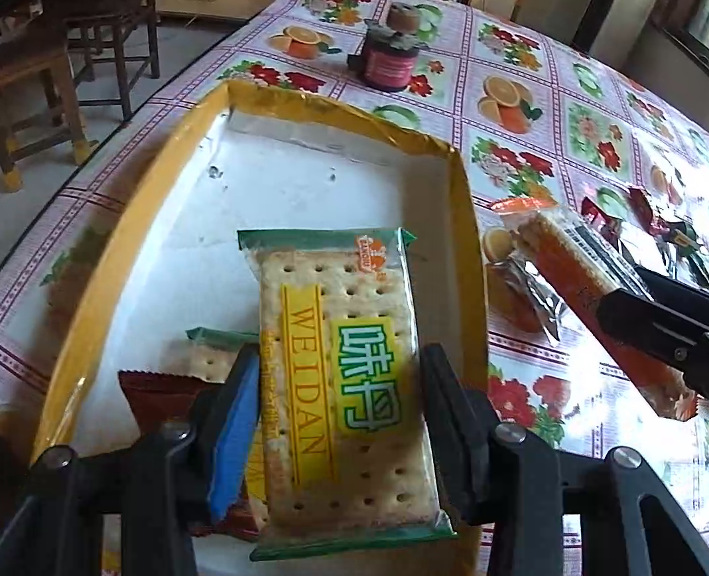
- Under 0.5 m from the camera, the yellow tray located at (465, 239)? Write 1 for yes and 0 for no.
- 1
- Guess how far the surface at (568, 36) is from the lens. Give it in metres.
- 1.716 m
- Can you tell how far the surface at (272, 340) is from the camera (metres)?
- 0.112 m
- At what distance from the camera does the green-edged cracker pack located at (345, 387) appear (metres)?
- 0.109 m
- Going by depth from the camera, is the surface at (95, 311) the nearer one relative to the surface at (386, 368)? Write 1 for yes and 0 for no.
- 0
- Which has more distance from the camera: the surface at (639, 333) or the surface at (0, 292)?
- The surface at (0, 292)
